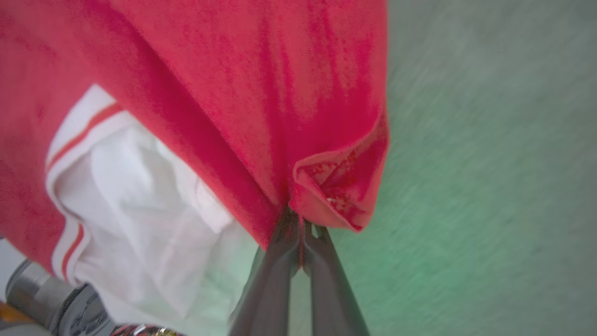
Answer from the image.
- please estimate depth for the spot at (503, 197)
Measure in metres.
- 0.089 metres
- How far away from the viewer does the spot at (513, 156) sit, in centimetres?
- 8.3 centimetres
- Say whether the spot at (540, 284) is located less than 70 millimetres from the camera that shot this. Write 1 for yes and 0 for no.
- 0
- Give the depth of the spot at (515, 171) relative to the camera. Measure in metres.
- 0.085 metres
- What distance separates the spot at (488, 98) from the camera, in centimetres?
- 7.7 centimetres
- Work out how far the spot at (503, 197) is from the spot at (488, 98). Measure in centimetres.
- 4.1 centimetres
